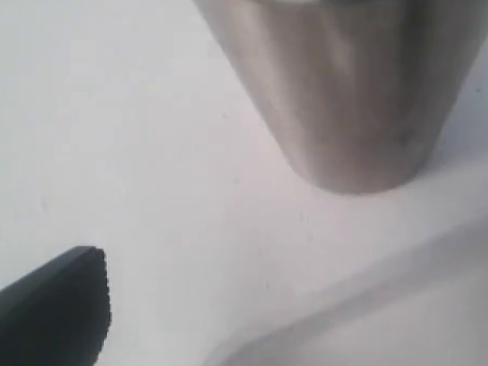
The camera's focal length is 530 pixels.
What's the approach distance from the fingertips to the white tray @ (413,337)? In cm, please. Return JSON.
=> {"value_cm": 3}
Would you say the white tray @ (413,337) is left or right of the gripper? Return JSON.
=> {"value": "right"}
